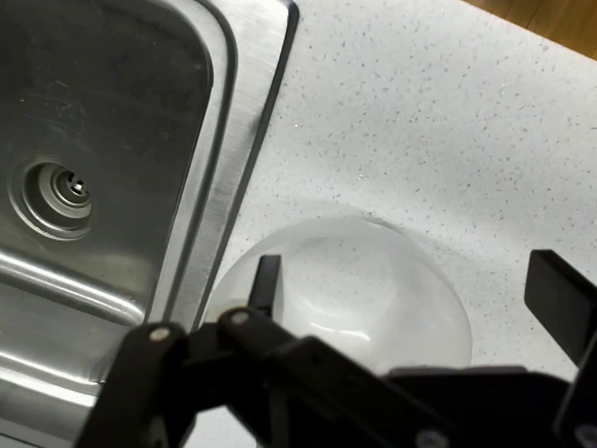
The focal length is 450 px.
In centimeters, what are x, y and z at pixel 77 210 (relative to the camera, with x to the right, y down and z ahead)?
(-28.5, -1.8, 60.1)

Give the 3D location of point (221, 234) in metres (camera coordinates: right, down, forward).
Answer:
(-0.068, 0.010, 0.405)

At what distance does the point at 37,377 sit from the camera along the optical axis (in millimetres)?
556

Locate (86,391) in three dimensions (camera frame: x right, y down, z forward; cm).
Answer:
(-25.4, 20.0, 56.0)

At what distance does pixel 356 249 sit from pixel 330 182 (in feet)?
0.218

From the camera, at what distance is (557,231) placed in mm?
364

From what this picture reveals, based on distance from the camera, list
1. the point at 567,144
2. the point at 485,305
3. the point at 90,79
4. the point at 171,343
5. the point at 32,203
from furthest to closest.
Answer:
the point at 32,203, the point at 90,79, the point at 485,305, the point at 567,144, the point at 171,343

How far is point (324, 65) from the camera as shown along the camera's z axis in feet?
1.088

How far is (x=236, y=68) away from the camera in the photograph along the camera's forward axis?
1.115 ft

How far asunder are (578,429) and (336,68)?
30.1 cm

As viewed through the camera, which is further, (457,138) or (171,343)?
(457,138)

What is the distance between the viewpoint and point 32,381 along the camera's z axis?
1.825 feet

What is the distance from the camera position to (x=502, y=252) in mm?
379

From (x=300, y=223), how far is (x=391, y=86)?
136 millimetres

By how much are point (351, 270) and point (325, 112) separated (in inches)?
5.69

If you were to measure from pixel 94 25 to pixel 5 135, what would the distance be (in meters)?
0.185

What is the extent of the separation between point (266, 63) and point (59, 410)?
1.606ft

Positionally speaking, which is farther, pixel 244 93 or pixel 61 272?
pixel 61 272

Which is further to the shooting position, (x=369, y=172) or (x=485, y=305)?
(x=485, y=305)

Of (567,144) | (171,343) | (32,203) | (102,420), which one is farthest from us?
(32,203)

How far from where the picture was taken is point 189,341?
0.116 meters

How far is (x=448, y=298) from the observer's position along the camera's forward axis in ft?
1.214

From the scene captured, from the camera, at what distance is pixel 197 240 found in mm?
412
